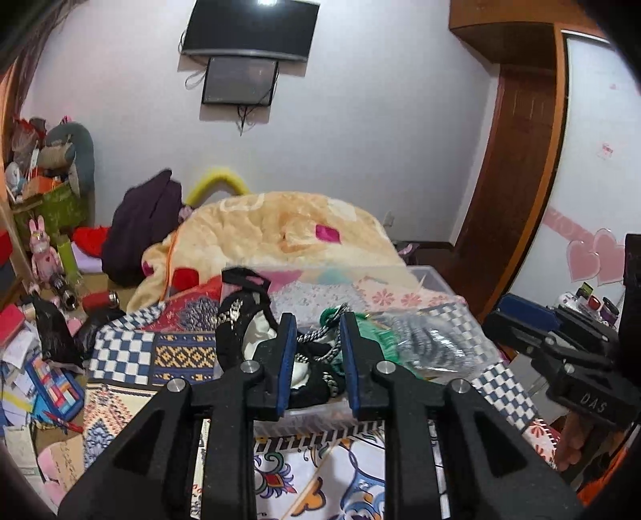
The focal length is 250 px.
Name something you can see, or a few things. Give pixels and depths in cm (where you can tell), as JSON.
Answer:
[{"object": "silver striped plastic bag", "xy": [437, 344], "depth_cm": 18.3}, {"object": "clear plastic bin", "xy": [305, 420]}, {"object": "wardrobe", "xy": [513, 160], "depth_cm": 150.2}, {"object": "black-and-white braided cord", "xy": [316, 336]}]

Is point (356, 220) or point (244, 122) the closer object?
point (356, 220)

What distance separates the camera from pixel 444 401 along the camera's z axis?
2.42 inches

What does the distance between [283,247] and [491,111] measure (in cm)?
237.3

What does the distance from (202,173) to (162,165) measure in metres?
0.27

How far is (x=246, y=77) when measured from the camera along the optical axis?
1.03 metres

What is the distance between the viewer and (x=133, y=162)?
1094 millimetres

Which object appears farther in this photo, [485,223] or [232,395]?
[485,223]

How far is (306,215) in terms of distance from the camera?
79.7 centimetres

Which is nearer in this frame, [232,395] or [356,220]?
[232,395]

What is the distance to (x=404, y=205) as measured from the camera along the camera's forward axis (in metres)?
1.92

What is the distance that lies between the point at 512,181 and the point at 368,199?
4.272 feet

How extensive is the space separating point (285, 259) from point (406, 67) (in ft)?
5.42

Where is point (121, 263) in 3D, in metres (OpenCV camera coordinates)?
(-0.591, 0.014, 0.556)

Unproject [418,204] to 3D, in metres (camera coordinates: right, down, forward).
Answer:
(0.830, -0.466, 1.957)

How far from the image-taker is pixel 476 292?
1834 millimetres

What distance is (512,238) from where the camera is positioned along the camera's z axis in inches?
62.61

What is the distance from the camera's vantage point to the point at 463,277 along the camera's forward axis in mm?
2000
